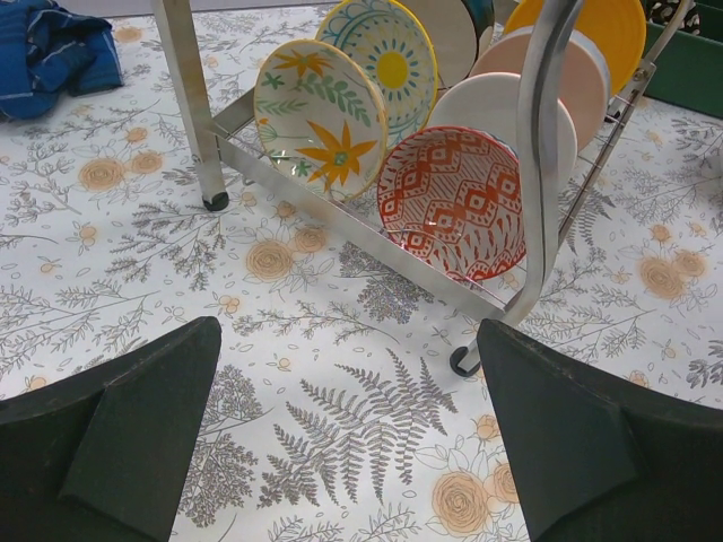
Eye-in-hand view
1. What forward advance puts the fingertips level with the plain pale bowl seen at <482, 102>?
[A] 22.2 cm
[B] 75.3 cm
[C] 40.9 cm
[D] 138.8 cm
A
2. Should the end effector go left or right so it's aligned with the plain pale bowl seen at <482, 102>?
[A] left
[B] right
B
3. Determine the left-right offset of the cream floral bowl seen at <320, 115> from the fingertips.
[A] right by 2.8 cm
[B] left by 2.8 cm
B
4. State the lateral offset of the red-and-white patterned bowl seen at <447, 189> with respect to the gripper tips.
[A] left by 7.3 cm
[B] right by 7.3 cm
B
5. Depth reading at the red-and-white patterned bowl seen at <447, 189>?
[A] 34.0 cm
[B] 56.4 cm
A
